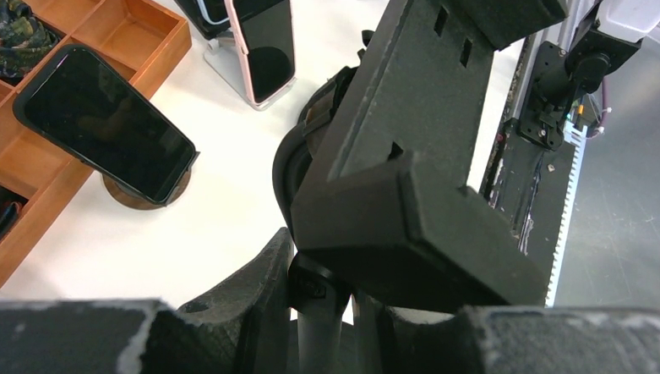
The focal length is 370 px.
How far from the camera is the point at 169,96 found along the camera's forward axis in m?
0.448

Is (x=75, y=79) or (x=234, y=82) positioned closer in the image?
(x=75, y=79)

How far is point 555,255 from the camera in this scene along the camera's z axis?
0.504 meters

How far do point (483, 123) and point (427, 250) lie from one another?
0.533 metres

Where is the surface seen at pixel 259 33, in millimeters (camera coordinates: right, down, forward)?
(-73, -158, 376)

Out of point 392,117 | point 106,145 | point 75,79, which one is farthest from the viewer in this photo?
point 106,145

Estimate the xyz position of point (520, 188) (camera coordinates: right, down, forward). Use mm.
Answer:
(274, 2, 524)

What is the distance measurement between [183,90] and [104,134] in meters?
0.173

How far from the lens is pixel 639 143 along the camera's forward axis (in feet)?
1.985

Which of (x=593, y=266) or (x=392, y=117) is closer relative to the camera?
(x=392, y=117)

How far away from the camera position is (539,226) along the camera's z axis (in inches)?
20.14

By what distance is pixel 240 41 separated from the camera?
0.364 metres

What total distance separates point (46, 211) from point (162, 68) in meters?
0.200

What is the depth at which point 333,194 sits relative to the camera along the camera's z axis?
8.8 centimetres

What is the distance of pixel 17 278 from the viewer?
0.357 meters

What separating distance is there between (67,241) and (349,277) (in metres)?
0.403

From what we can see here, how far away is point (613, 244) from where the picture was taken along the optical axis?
53.2 cm

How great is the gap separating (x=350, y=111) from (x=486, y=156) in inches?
18.63

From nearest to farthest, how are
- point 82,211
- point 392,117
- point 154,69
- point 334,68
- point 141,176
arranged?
point 392,117
point 141,176
point 82,211
point 154,69
point 334,68

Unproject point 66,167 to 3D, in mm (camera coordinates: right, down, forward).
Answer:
(-261, -19, 355)

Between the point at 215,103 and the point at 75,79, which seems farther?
the point at 215,103

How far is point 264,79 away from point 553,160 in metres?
0.440

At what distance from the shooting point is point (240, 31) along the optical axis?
355 millimetres
